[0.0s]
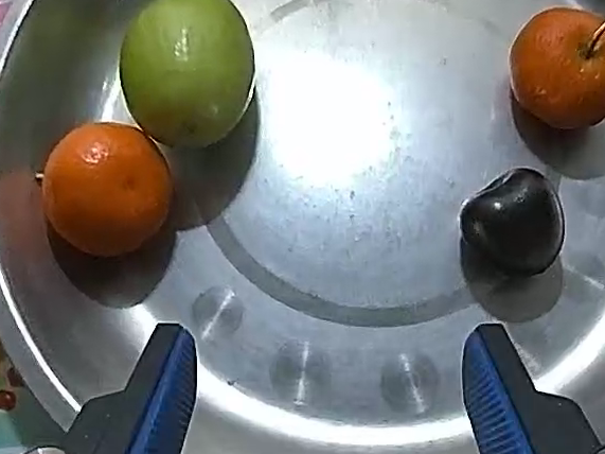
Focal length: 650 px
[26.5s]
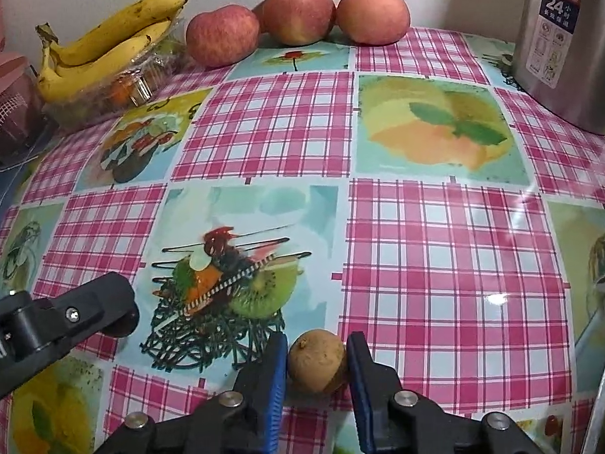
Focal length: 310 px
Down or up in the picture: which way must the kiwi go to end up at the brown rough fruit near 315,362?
Down
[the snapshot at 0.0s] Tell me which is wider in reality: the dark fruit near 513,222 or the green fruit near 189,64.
The green fruit
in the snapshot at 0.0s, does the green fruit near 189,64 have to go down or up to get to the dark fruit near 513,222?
Down
